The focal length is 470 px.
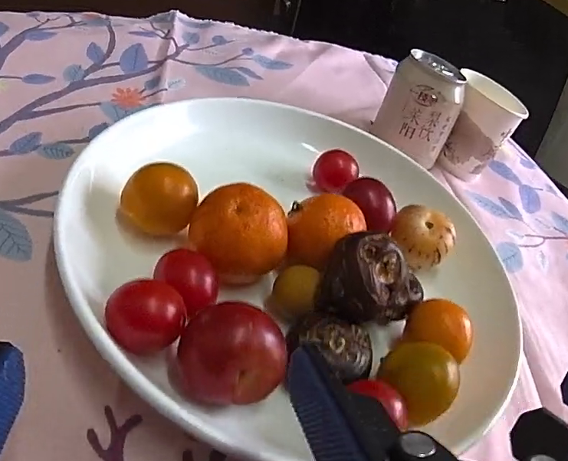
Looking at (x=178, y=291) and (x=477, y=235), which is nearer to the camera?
(x=178, y=291)

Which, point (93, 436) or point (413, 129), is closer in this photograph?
point (93, 436)

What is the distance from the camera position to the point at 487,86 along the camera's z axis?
1.341 ft

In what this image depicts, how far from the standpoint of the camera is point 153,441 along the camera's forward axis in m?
0.163

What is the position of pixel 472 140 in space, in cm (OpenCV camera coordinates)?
(17.1, -7.7, 39.1)

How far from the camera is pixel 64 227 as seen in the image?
0.182 meters

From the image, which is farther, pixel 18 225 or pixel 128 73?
pixel 128 73

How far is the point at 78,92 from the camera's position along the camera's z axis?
1.075 ft

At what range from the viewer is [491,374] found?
216mm

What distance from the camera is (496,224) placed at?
0.374 m

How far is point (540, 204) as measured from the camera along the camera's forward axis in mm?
425

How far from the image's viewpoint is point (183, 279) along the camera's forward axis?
0.189m

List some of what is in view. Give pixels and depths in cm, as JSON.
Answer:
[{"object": "white plate", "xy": [240, 138], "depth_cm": 31.2}, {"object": "red tomato", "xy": [146, 315], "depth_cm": 16.3}]

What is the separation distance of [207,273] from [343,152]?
0.492ft

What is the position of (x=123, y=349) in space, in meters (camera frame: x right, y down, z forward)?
(-0.058, 0.045, 0.163)

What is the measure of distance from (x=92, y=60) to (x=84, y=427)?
317 mm

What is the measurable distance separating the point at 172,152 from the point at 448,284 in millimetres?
190

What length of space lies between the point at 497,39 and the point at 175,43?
3.556 feet
